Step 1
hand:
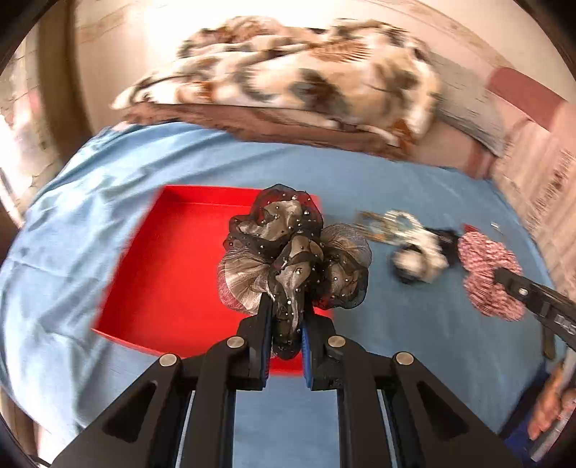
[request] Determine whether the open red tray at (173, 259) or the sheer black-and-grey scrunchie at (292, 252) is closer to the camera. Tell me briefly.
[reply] The sheer black-and-grey scrunchie is the nearer one.
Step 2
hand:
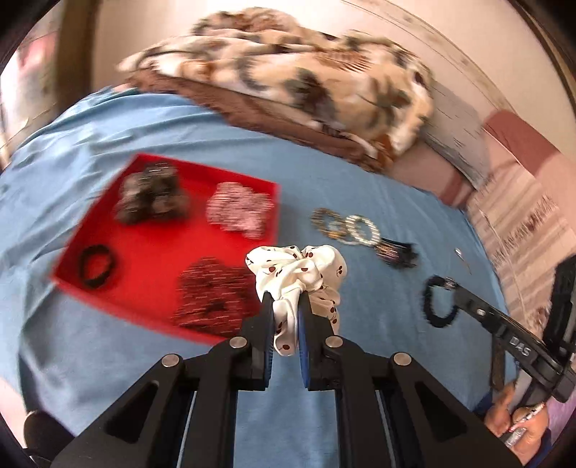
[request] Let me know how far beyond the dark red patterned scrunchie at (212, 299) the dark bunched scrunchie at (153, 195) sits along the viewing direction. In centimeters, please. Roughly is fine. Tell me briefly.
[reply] 3 cm behind.
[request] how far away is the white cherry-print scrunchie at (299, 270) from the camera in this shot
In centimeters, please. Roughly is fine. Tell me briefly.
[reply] That's 12 cm.
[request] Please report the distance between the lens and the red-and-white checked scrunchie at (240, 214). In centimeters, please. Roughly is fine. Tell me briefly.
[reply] Around 27 cm.
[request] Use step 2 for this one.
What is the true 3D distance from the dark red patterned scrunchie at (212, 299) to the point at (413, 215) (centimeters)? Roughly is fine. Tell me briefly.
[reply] That's roughly 50 cm.
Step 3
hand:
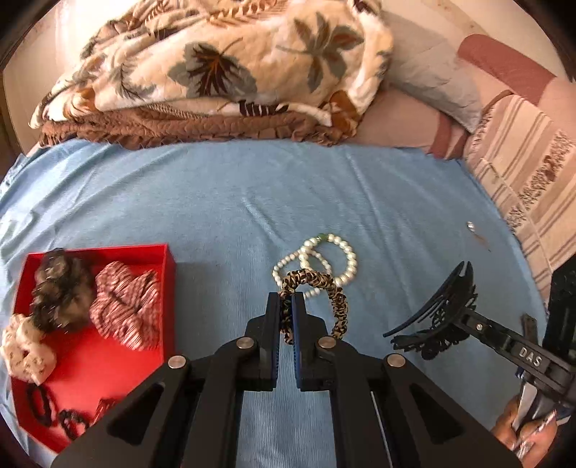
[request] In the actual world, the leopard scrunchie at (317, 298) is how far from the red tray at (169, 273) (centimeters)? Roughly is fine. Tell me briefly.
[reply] Just about 15 cm.
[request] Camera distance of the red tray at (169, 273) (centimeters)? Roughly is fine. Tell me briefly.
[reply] Approximately 18 cm.
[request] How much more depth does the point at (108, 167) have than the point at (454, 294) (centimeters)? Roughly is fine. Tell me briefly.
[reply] Roughly 13 cm.
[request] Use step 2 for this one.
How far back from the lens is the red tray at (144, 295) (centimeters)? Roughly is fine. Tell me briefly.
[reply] About 19 cm.
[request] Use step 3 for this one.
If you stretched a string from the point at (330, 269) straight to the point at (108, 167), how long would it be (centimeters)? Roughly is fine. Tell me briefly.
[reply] That's roughly 40 cm.
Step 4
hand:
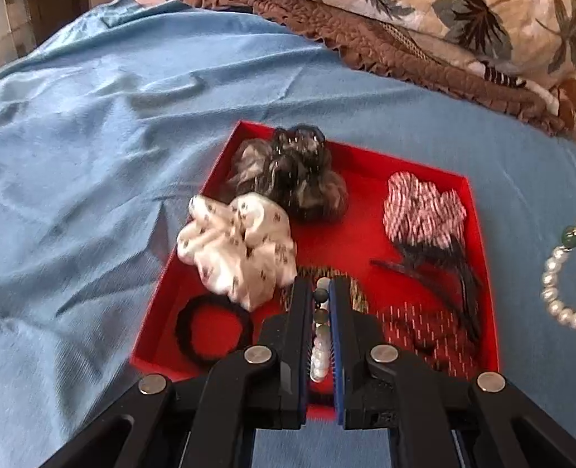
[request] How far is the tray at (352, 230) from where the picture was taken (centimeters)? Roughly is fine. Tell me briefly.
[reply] Depth: 29 cm.
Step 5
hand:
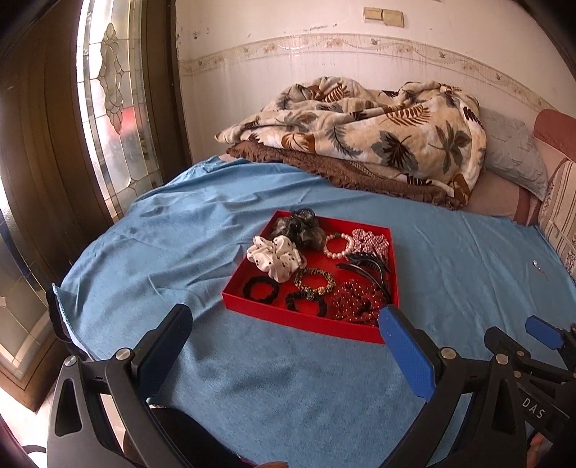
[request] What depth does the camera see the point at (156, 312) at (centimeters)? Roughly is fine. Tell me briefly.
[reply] Depth: 28 cm.
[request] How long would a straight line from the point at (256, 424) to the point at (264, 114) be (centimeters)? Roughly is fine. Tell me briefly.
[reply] I'd say 92 cm.
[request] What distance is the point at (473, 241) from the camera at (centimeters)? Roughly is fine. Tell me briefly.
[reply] Estimated at 41 cm.
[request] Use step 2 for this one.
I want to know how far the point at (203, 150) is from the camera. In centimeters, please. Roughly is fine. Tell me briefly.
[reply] Looks like 38 cm.
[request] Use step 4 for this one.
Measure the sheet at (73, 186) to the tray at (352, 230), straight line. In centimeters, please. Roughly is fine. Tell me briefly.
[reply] ~27 cm
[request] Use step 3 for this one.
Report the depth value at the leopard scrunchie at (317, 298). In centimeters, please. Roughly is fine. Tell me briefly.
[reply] That's 22 cm.
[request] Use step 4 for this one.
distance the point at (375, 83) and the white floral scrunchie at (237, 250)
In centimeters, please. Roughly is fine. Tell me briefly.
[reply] It comes to 37 cm.
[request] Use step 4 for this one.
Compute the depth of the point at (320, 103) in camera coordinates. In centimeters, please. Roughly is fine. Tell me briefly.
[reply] About 40 cm from the camera.
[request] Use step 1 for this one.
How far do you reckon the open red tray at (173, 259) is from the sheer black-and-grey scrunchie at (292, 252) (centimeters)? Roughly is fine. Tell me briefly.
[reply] Around 21 cm.
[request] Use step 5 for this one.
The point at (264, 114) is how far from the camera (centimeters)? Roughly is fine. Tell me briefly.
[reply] Roughly 77 cm.
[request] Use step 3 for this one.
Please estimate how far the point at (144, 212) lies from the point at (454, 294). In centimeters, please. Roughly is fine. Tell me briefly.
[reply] Approximately 36 cm.
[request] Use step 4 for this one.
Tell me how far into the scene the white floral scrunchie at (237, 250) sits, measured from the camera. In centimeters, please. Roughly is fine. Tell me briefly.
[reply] Around 22 cm.
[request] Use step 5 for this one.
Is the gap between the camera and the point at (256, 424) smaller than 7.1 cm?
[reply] No.
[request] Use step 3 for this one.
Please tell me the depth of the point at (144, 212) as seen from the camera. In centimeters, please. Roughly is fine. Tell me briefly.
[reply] Depth: 24 cm.
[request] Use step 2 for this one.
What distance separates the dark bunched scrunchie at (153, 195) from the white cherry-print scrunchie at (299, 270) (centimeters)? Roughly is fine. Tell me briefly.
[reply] The distance is about 21 cm.
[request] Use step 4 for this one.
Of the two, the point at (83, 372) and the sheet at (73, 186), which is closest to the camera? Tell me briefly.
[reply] The point at (83, 372) is closest.
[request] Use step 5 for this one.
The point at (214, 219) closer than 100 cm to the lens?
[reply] Yes.
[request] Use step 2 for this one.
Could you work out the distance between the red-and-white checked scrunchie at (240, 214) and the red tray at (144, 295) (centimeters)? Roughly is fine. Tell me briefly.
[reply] The distance is about 15 cm.
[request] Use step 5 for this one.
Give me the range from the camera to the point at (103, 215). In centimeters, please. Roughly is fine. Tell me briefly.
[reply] That's 71 cm.
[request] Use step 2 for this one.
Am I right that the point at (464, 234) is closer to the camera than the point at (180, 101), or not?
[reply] No.
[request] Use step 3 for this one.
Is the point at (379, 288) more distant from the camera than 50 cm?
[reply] No.
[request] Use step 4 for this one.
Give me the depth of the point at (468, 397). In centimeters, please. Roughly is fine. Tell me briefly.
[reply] 7 cm.
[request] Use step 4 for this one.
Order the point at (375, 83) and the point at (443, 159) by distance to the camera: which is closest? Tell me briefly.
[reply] the point at (443, 159)
